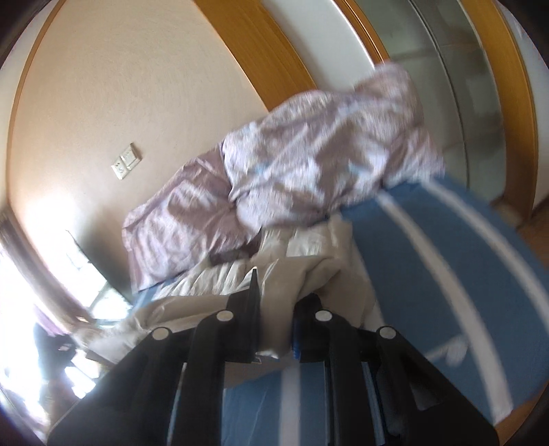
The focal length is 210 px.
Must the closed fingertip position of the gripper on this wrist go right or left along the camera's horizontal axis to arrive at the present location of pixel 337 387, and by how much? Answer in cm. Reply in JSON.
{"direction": "right", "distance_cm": 1.7}

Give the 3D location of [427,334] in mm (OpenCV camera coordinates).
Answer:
(194, 139, 187)

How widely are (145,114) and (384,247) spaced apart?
82.9cm

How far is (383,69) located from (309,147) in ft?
1.078

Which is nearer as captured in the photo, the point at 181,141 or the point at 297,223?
the point at 297,223

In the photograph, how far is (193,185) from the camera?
0.593m

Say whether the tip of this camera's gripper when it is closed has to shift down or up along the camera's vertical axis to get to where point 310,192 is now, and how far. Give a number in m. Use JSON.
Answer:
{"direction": "up", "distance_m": 0.111}

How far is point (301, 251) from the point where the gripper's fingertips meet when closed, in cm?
24.8

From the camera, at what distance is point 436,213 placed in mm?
329

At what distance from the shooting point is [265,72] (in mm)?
480

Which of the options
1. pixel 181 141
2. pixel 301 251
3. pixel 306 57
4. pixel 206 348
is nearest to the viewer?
pixel 206 348

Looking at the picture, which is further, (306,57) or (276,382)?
(306,57)

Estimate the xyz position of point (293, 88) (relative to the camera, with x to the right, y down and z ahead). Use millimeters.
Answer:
(55, -379, 501)

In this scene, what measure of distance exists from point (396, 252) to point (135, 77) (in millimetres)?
939

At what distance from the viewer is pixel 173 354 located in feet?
0.201

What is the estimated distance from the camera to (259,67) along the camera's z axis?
472 mm

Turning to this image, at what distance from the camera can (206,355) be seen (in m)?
0.057

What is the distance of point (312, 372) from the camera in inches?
9.13

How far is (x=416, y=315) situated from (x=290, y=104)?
497mm

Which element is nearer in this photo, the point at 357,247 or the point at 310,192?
the point at 357,247

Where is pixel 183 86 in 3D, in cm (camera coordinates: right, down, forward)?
(-28.9, -44.1, 52.8)

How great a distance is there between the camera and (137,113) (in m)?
0.576

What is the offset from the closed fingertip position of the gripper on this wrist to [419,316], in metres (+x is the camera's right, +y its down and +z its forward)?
(0.193, 0.086, 0.084)

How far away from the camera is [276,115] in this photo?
459 millimetres

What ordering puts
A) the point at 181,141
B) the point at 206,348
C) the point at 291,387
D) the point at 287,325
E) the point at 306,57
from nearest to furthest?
the point at 206,348
the point at 287,325
the point at 291,387
the point at 306,57
the point at 181,141

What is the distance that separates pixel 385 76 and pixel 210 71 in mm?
504

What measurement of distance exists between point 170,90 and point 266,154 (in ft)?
1.392
